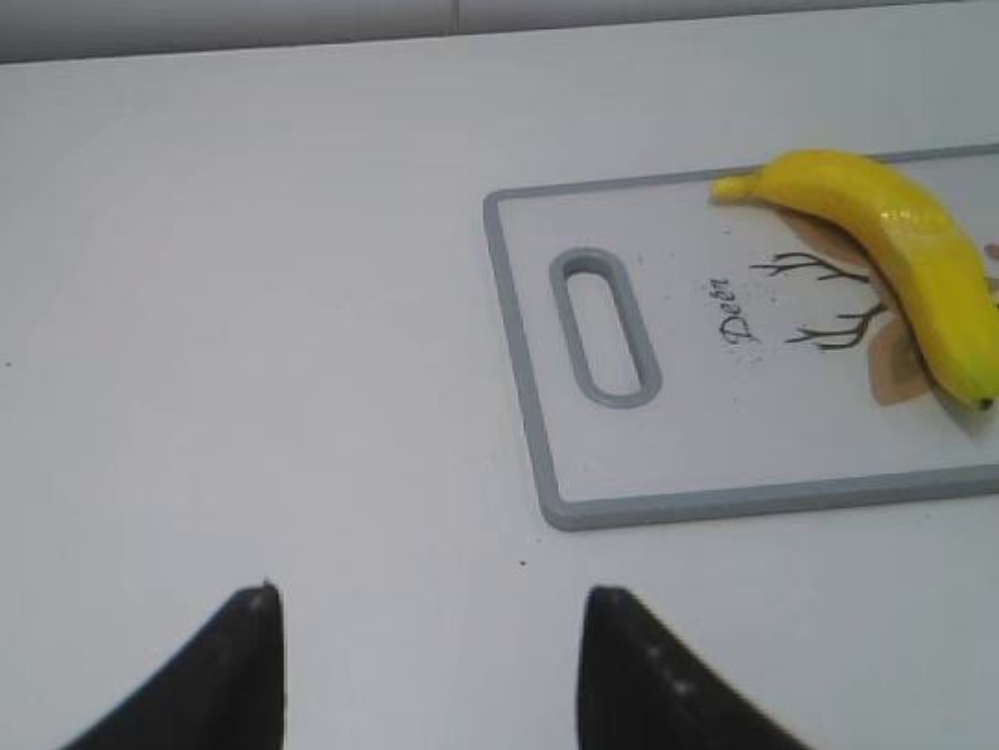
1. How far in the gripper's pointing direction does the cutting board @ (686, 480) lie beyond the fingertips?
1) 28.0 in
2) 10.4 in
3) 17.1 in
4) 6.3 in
2) 10.4 in
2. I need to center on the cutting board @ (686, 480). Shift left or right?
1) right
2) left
1) right
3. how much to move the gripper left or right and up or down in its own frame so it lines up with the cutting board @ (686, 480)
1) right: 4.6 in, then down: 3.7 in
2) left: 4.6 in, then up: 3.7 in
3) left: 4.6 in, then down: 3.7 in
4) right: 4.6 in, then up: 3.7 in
1) right: 4.6 in, then down: 3.7 in
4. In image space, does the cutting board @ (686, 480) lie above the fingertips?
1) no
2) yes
2) yes
